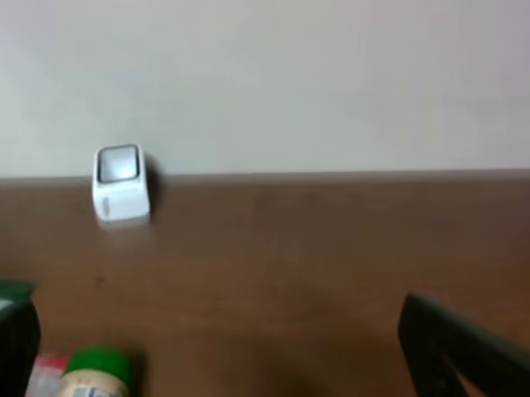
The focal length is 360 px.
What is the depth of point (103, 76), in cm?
61.0
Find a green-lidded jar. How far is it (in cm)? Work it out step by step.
Location: (97, 376)
Edge pixels: (65, 372), (131, 372)
Apparent span = 131 − 65 = 66 px
Actual span ≈ 5.9 cm
Distance from the camera = focal length × actual span / apparent span = 360 × 5.9 / 66 = 32.2 cm
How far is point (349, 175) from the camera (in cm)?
66.4
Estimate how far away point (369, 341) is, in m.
0.39
